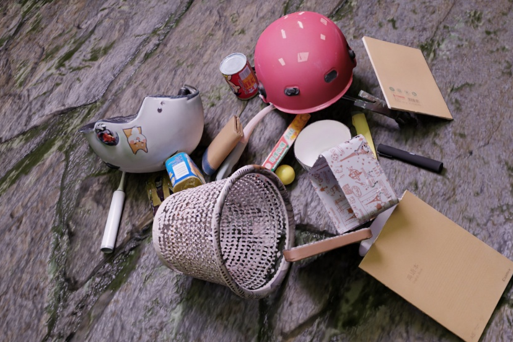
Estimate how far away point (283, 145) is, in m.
1.142
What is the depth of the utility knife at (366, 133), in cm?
112.5
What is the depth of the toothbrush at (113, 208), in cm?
124.2
